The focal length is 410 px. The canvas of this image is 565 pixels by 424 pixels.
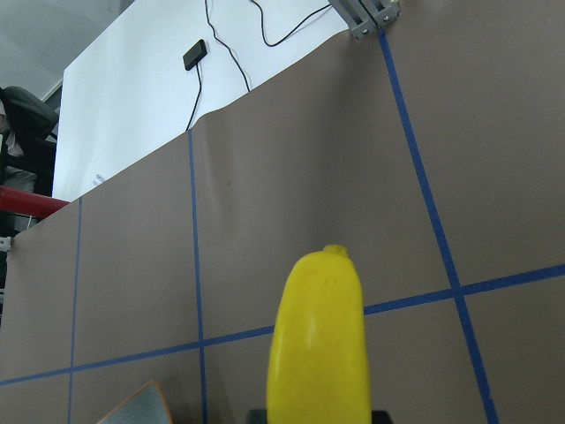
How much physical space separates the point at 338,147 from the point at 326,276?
430 millimetres

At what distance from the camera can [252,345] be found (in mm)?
586

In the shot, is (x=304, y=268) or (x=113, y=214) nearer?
(x=304, y=268)

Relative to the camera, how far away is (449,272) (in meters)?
0.45

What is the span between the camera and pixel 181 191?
2.515ft

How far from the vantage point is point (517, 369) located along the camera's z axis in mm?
389

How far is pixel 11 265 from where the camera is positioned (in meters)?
1.17

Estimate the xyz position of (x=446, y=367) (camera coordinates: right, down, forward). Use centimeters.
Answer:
(17.2, 16.4, 42.7)

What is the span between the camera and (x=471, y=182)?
0.45 metres

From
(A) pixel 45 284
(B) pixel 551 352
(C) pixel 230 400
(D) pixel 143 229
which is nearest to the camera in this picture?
(B) pixel 551 352

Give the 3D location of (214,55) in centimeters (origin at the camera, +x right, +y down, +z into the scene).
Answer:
(-16.5, -37.3, 97.8)

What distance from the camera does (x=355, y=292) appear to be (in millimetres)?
159

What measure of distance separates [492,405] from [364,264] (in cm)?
19.6

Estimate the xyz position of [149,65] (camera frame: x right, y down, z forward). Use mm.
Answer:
(-377, -410, 1154)

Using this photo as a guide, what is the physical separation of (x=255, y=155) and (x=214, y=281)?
0.21 metres

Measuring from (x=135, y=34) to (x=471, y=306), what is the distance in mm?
1225

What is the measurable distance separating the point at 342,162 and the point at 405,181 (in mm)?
97

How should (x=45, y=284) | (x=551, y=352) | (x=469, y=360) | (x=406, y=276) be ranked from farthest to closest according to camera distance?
(x=45, y=284) → (x=406, y=276) → (x=469, y=360) → (x=551, y=352)

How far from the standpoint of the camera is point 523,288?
401mm

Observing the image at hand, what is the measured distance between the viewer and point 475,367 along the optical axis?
1.348 ft

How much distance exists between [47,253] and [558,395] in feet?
3.60

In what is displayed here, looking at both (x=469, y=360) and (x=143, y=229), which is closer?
(x=469, y=360)

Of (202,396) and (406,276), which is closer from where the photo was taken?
(406,276)
